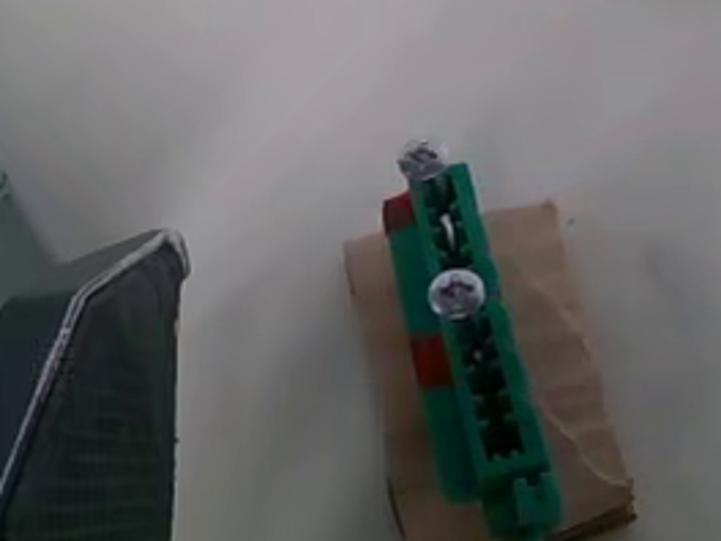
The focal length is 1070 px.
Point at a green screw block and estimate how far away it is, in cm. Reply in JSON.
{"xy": [492, 457], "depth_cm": 11.8}
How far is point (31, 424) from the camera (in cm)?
6.9
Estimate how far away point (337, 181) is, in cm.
16.0
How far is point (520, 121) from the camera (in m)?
0.164
